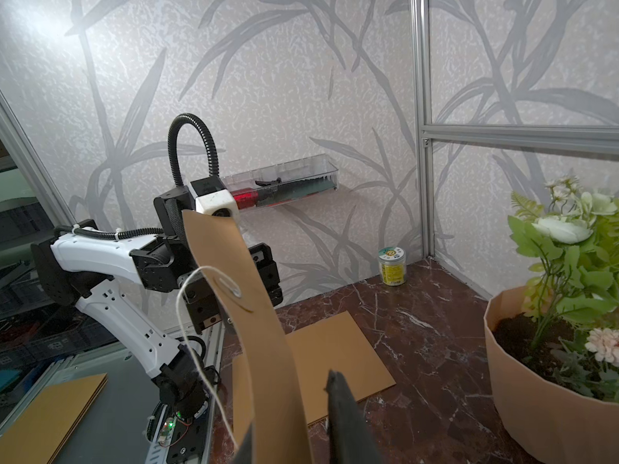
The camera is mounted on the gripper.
Does point (493,313) sit beyond the 0.9 meters mark from the camera?
A) No B) Yes
=> A) No
Estimate the distance from the camera to point (64,156).
A) 0.240 meters B) 1.061 meters C) 0.393 meters D) 0.646 meters
=> D) 0.646 meters
distance camera point (564,82)
A) 0.237 meters B) 0.437 meters
=> B) 0.437 meters
Need the farther of point (41,355) and point (459,398) from the camera.
A) point (41,355) B) point (459,398)
=> A) point (41,355)
From where this photo was taken, how far away is point (304,193)?
A) 1.464 meters B) 0.700 meters
=> B) 0.700 meters
